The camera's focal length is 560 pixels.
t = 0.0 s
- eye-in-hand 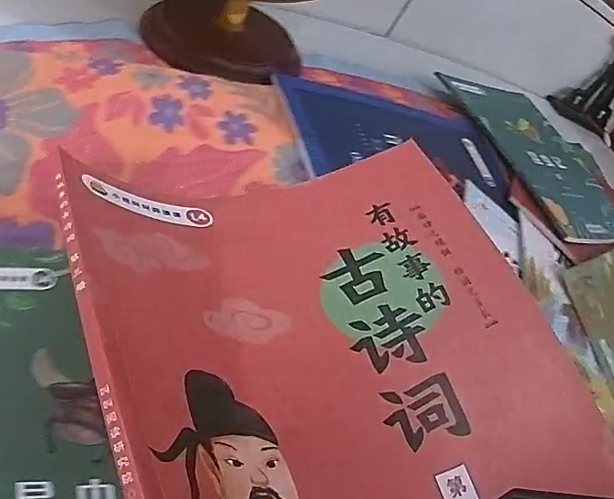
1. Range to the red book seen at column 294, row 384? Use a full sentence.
By my estimate, the red book seen at column 294, row 384 is 16.0 cm from the camera.
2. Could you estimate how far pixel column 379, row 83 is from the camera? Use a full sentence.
By my estimate, pixel column 379, row 83 is 52.9 cm from the camera.
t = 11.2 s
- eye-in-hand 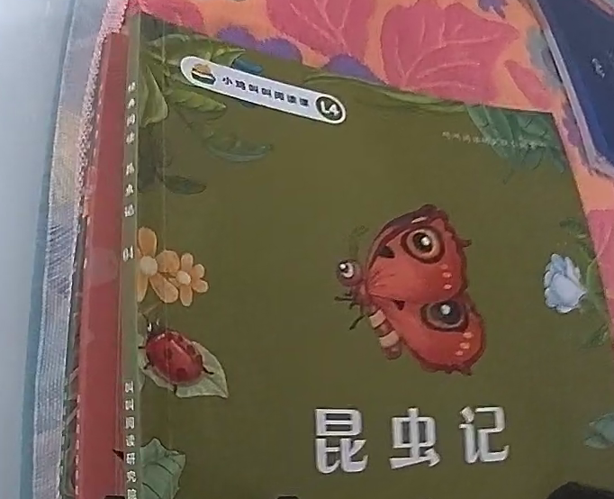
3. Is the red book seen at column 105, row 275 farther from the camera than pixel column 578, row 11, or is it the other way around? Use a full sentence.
Ranking the red book seen at column 105, row 275 and pixel column 578, row 11 by depth, the farther comes out as pixel column 578, row 11.
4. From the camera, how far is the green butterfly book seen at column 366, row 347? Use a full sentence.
Looking through the camera, the green butterfly book seen at column 366, row 347 is about 14.8 cm away.
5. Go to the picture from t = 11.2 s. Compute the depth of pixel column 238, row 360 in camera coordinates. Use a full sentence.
The image puts pixel column 238, row 360 at a depth of 13.2 cm.
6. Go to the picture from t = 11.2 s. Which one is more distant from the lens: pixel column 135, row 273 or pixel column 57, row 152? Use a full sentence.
Ranking pixel column 135, row 273 and pixel column 57, row 152 by depth, the farther comes out as pixel column 57, row 152.
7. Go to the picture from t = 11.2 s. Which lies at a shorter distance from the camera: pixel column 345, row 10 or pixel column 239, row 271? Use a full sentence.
Comparing how far pixel column 345, row 10 and pixel column 239, row 271 are from the camera, the nearer is pixel column 239, row 271.
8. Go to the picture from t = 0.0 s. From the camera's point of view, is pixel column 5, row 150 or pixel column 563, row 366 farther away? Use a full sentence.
Of pixel column 563, row 366 and pixel column 5, row 150, the one with the larger depth is pixel column 5, row 150.
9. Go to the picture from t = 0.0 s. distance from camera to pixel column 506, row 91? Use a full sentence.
The camera sees pixel column 506, row 91 at a depth of 63.3 cm.
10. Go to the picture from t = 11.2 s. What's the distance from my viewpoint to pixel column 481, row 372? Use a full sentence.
The range from the camera to pixel column 481, row 372 is 15.8 cm.
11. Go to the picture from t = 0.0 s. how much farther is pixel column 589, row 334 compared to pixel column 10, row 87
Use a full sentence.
The distance from the camera to pixel column 589, row 334 exceeds that to pixel column 10, row 87 by 11.6 cm.
